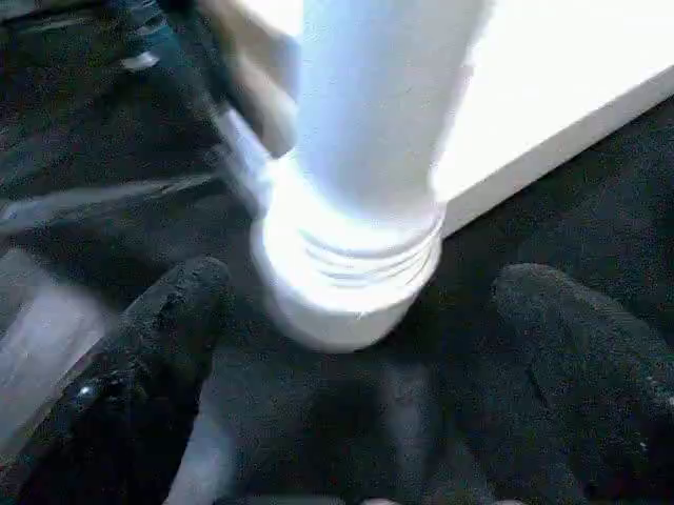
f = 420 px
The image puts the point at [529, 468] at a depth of 13 cm.
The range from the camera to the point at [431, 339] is 15 cm.
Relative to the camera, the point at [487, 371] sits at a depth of 15 cm.
